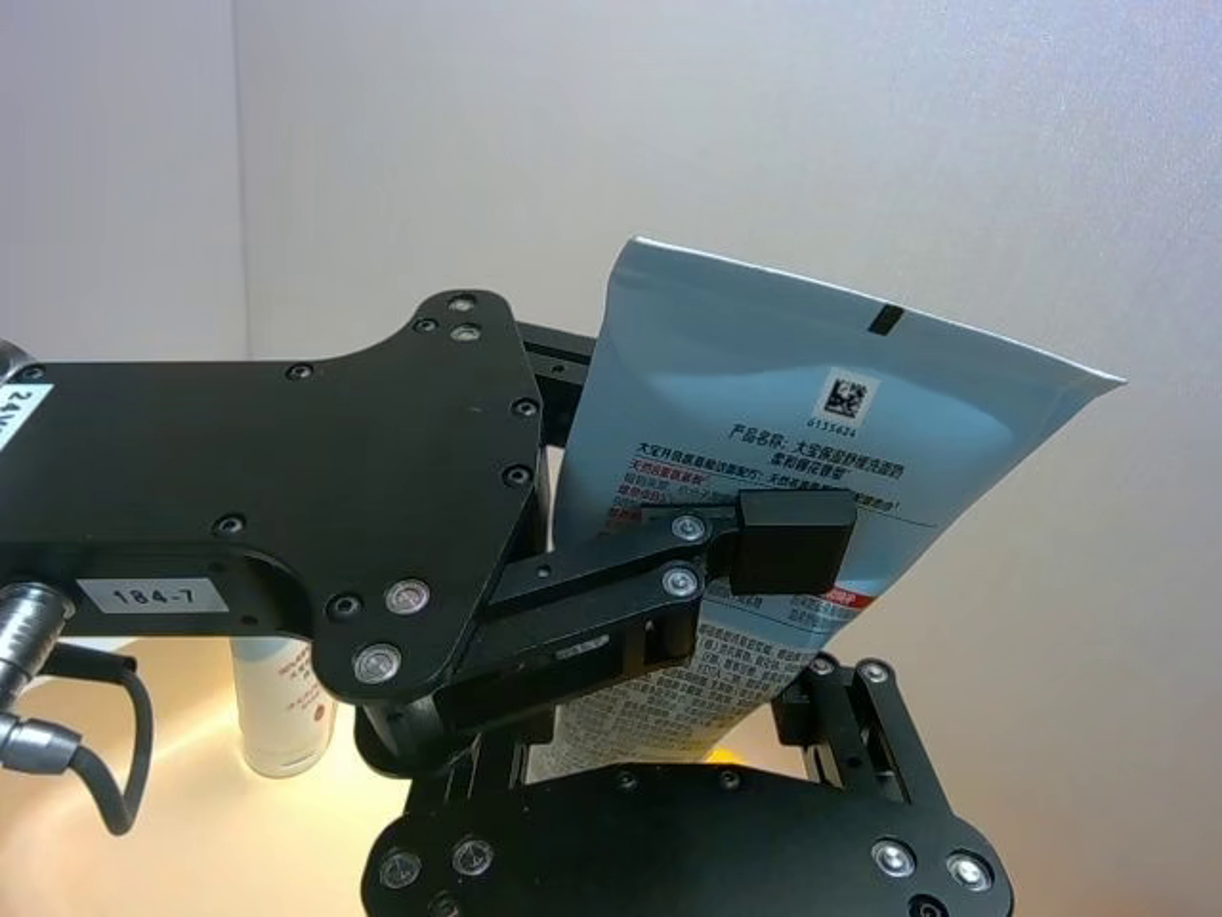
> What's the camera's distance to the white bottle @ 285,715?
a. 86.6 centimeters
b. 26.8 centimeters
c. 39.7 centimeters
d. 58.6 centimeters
c.
